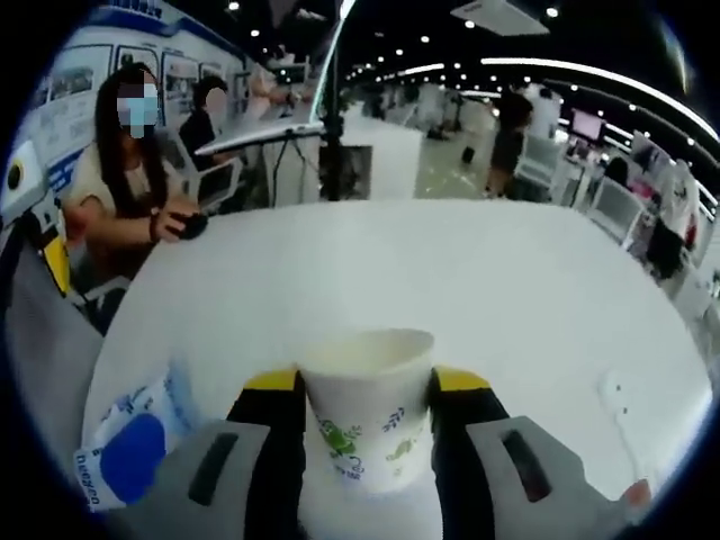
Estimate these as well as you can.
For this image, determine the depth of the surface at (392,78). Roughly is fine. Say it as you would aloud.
three hundred forty-six centimetres

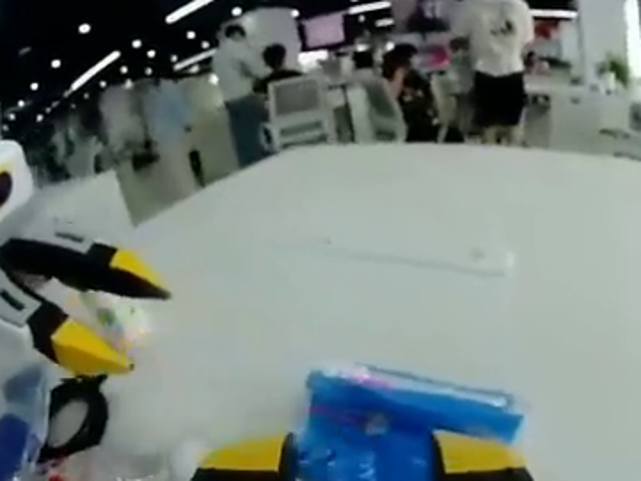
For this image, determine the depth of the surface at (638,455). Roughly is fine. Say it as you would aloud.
fourteen centimetres

